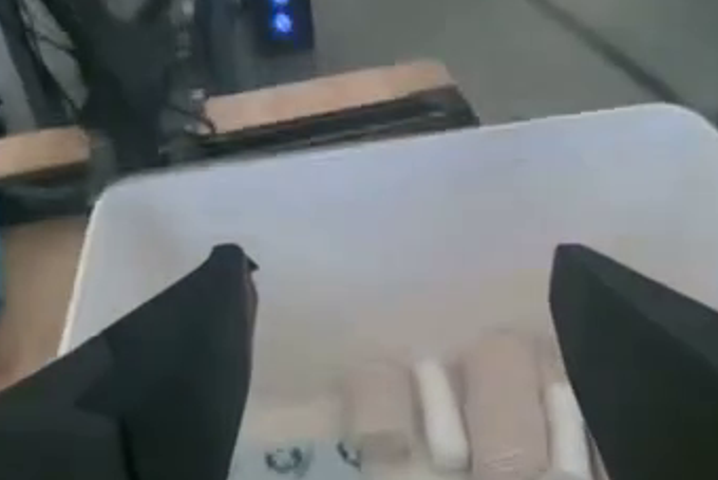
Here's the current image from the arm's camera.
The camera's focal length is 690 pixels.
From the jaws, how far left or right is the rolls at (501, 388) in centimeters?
right 9.6 centimetres
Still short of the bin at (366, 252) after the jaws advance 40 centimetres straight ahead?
no
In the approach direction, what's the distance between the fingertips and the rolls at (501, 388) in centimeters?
29.0 centimetres
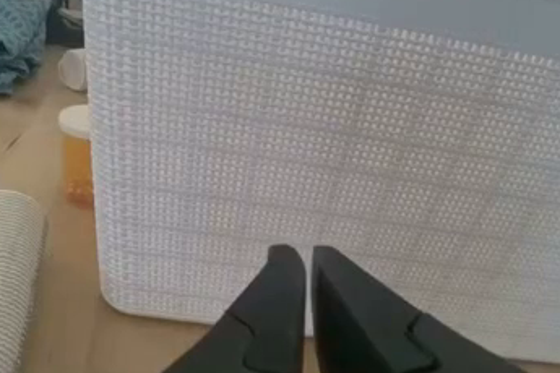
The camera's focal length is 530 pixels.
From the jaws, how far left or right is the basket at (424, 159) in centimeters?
right 6.1 centimetres
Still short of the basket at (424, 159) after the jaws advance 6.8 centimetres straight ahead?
yes
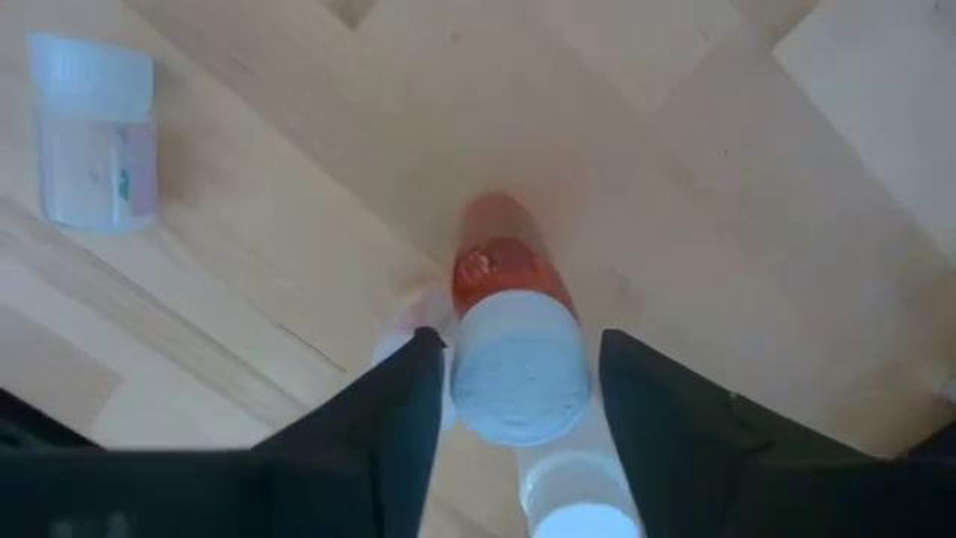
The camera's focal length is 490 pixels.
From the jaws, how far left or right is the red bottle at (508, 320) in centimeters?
left 0.3 centimetres
